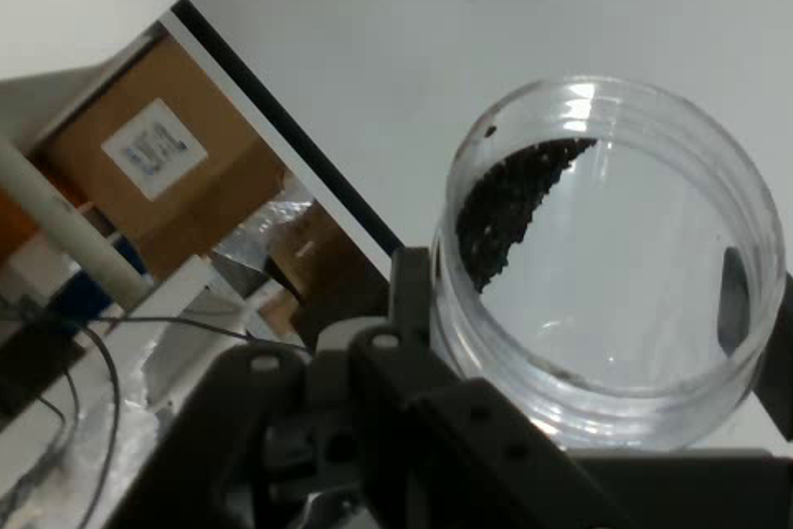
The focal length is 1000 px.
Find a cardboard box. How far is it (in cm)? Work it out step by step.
Position in the image: (162, 154)
Endpoints: (105, 93), (230, 229)
Size in pixels = √((230 − 105)² + (229 − 93)²) = 185 px
True size ≈ 23.6 cm
Distance = focal length × true size / size in pixels = 1000 × 23.6 / 185 = 127.6 cm
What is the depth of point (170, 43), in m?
1.261
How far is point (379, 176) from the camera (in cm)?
112.8
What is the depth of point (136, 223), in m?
1.313
